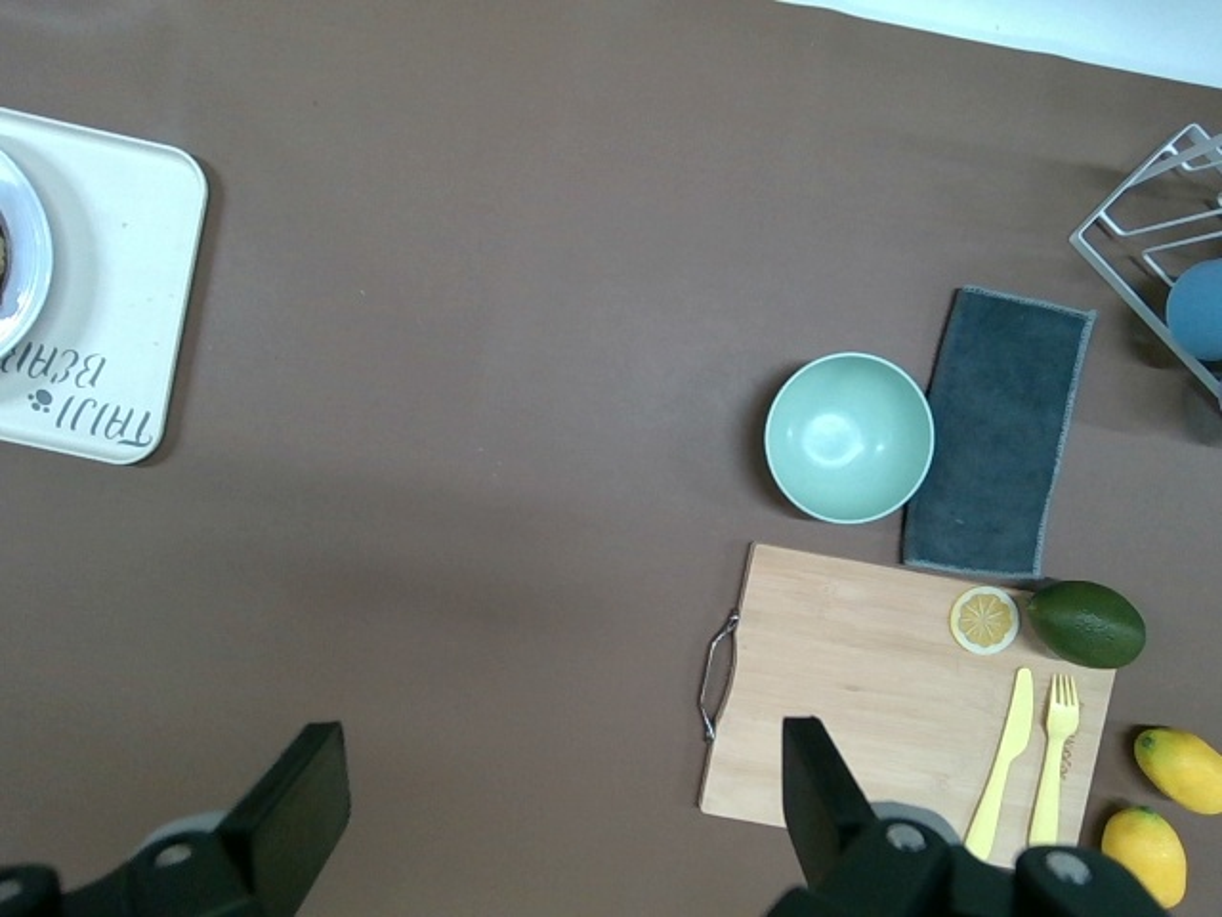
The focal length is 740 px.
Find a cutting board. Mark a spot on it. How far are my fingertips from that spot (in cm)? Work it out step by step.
Where the fingertips would meet: at (566, 730), depth ≈ 16.4 cm
Cutting board: at (846, 644), depth ≈ 62.4 cm
Forward = object depth − fingertip depth = 62.4 − 16.4 = 46.0 cm
Right of the fingertips ≈ 20.7 cm
Down from the fingertips ≈ 9.5 cm
Total distance = √(forward² + right² + down²) = √(46.0² + 20.7² + 9.5²) = 51.3 cm
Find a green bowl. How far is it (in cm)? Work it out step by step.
Location: (850, 421)
Edges: (764, 438), (934, 438)
Apparent size = 934 − 764 = 170 px
Physical size ≈ 13.3 cm
Depth = focal length × physical size ÷ apparent size = 740 × 13.3 ÷ 170 = 57.9 cm
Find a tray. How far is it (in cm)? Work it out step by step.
Location: (86, 381)
Edges: (48, 449), (108, 132)
Apparent size = √((108 − 48)² + (449 − 132)²) = 323 px
Physical size ≈ 26.7 cm
Depth = focal length × physical size ÷ apparent size = 740 × 26.7 ÷ 323 = 61.2 cm
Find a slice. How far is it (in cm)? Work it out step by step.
Location: (982, 612)
Edges: (951, 620), (1018, 620)
Apparent size = 1018 − 951 = 67 px
Physical size ≈ 5.7 cm
Depth = focal length × physical size ÷ apparent size = 740 × 5.7 ÷ 67 = 63.0 cm
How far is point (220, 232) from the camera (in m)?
0.61
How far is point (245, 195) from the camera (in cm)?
60.9
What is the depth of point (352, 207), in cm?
61.1
